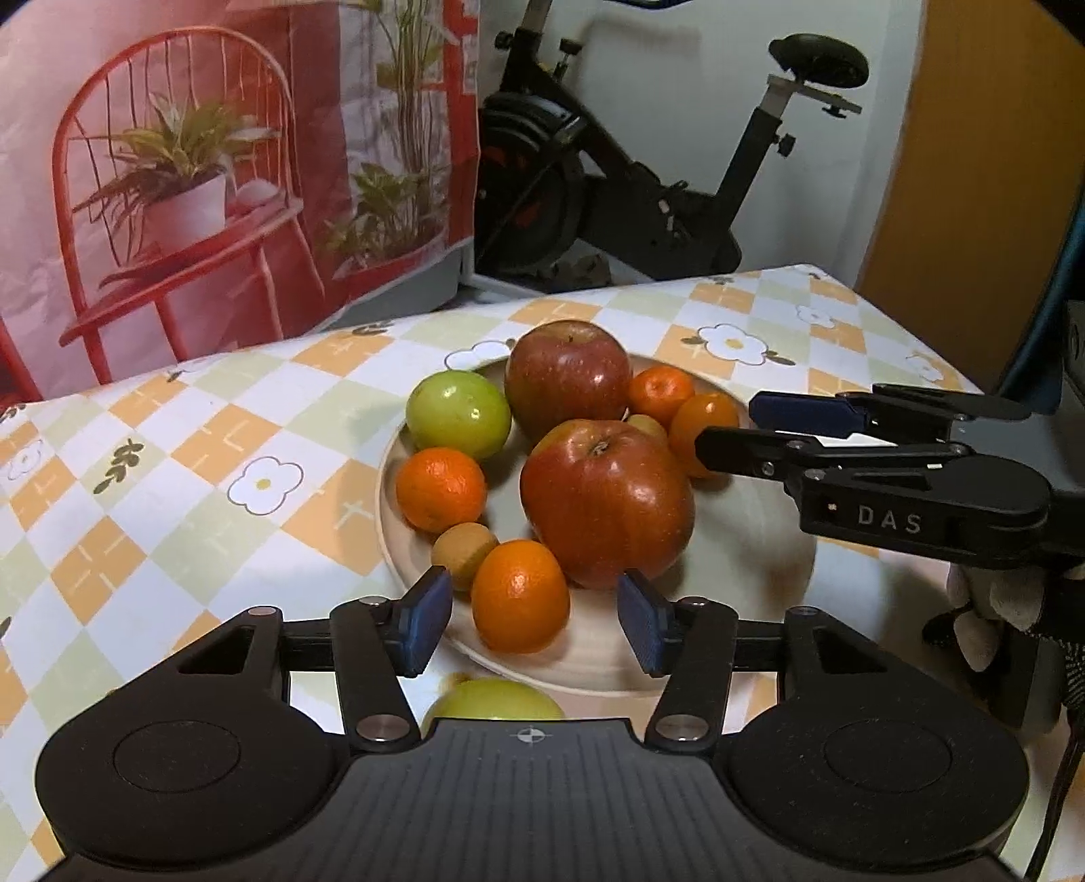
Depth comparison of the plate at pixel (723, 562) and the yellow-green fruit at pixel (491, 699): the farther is the plate.
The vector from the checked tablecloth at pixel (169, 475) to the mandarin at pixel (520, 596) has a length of 22.1 centimetres.
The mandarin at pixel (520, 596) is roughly 3.5 centimetres across.
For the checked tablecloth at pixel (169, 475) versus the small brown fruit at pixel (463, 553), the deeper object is the checked tablecloth.
